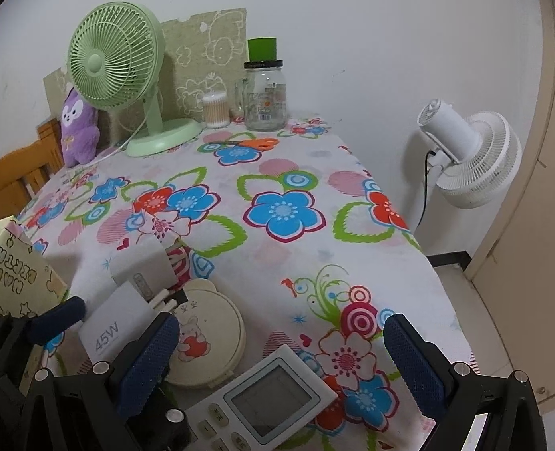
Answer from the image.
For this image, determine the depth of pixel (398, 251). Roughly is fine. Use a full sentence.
The distance between the lens and pixel (398, 251) is 20 cm.
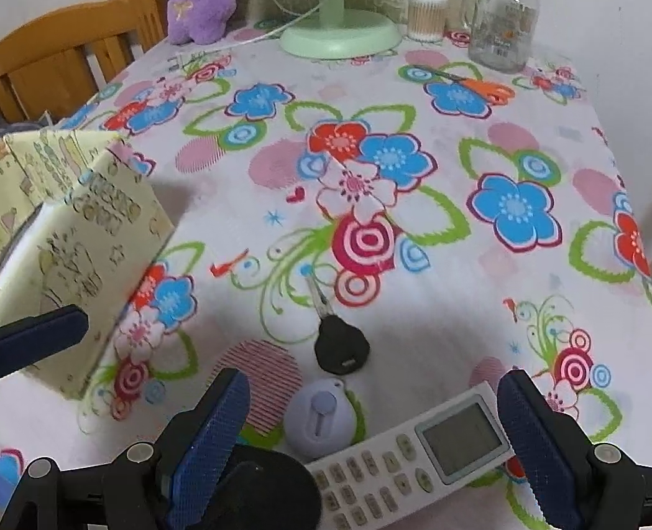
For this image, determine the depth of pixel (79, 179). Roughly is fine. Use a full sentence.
The distance between the lens and pixel (79, 179) is 19 cm.
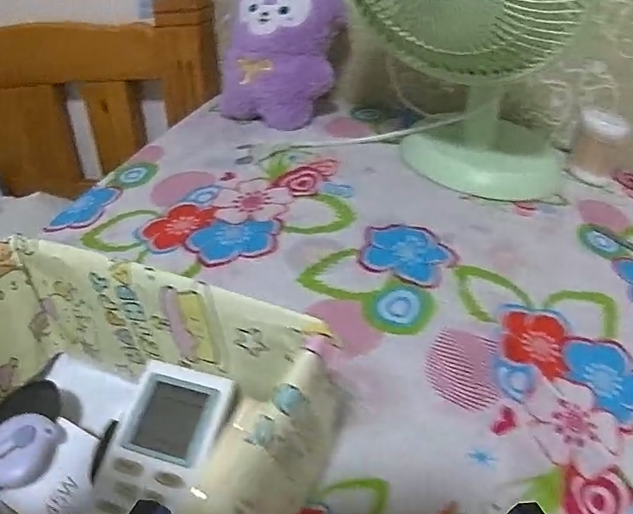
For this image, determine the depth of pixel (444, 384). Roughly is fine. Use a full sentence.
The distance between the lens and pixel (444, 384) is 30 cm.
